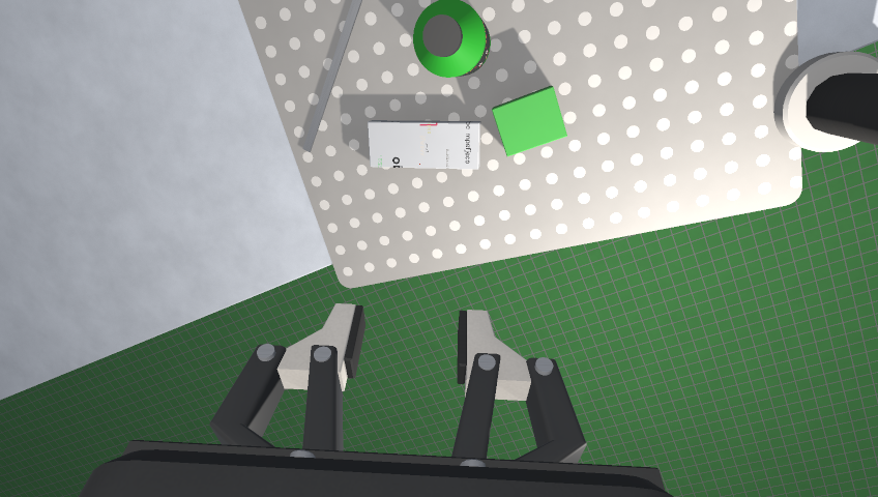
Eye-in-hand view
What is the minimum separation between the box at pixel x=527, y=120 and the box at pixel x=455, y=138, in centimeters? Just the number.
1.7
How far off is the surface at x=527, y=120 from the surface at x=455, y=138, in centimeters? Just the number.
7.8
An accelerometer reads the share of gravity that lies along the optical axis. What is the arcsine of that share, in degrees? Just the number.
68
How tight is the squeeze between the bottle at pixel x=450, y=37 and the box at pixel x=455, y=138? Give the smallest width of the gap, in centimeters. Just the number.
4.6
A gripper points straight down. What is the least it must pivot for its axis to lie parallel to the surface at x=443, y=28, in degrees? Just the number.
90
